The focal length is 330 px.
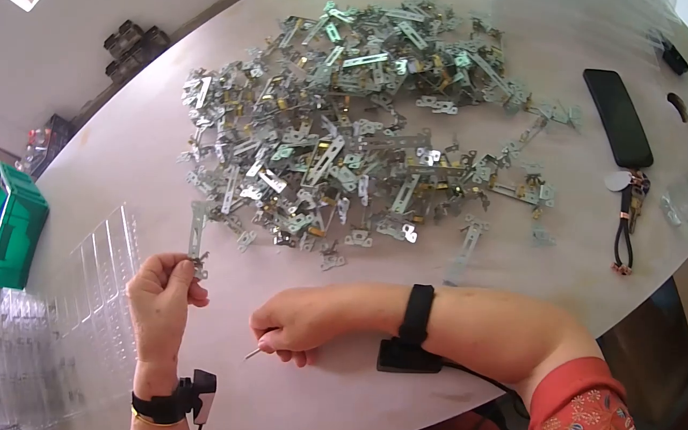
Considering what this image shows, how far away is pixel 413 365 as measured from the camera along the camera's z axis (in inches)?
12.68

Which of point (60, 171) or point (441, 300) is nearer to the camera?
point (441, 300)

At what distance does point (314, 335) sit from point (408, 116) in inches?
12.03

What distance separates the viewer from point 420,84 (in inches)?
17.09

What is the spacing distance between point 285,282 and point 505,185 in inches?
12.21

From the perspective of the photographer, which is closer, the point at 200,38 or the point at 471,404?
the point at 471,404

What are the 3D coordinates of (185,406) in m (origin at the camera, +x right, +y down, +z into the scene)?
(-0.181, 0.224, 0.307)

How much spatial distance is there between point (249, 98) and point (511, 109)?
394 mm

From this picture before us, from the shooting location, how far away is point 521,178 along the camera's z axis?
1.248 feet

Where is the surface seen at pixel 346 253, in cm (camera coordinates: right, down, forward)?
(0.3, 4.8, 41.3)

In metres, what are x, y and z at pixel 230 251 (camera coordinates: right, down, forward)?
(-0.164, 0.053, 0.459)

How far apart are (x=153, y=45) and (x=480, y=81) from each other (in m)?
2.528

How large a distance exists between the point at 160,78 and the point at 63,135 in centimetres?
262.4

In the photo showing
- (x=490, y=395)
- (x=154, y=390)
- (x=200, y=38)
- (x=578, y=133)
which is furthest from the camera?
(x=200, y=38)

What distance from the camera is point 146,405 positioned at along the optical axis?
0.915 ft

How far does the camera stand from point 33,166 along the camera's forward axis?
6.101 ft

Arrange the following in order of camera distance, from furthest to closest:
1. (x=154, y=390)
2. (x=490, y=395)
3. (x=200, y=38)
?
(x=200, y=38), (x=490, y=395), (x=154, y=390)

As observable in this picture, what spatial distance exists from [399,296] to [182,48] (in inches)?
29.19

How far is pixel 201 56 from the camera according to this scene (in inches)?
24.12

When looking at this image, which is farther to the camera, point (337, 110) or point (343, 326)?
point (337, 110)

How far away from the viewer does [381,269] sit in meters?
0.394

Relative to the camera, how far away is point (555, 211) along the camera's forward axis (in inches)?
13.27

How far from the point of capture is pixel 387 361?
0.326 metres
